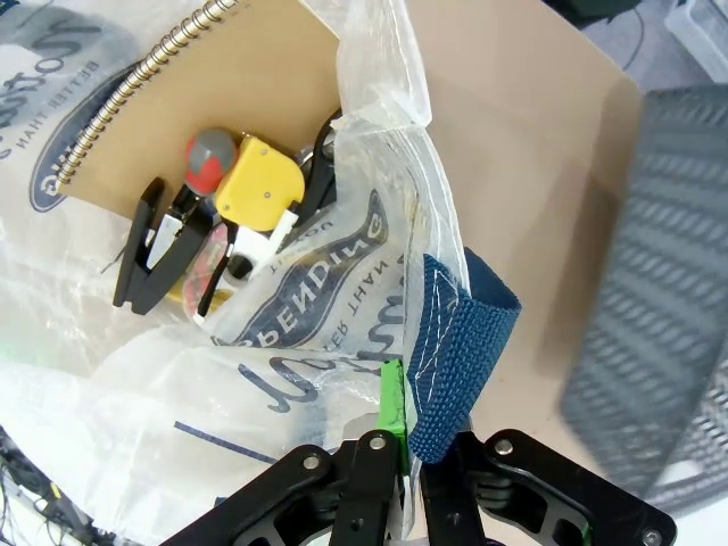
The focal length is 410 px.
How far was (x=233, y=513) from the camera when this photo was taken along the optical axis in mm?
75

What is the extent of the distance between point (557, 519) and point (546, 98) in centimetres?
32.7

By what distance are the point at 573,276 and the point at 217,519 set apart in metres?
0.356

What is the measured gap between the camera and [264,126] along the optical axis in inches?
10.27

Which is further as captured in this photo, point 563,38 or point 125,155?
point 563,38

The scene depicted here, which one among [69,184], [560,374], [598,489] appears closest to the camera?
[598,489]

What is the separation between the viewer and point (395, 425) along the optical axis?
0.102 meters

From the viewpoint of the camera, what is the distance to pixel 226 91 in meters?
0.228

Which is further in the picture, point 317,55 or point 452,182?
point 452,182

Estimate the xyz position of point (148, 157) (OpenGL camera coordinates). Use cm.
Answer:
(-14.5, 8.3, -24.1)

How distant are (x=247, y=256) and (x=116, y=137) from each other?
0.125m

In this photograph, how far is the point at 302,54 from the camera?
0.228 m

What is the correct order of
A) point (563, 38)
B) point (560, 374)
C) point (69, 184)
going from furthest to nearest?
1. point (560, 374)
2. point (563, 38)
3. point (69, 184)

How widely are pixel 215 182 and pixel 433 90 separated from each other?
18.4 cm

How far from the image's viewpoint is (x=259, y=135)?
0.870 ft

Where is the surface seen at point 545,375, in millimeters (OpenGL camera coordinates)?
(179, -93, -373)

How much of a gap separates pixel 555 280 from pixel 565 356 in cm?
8.1

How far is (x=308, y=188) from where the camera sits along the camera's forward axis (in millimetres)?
284

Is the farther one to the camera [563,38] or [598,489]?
[563,38]

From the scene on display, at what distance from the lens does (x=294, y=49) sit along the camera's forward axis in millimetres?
224

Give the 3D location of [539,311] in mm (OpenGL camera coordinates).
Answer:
(161, -27, -354)

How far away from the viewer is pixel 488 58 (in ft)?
0.961

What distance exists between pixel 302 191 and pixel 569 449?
0.393 meters
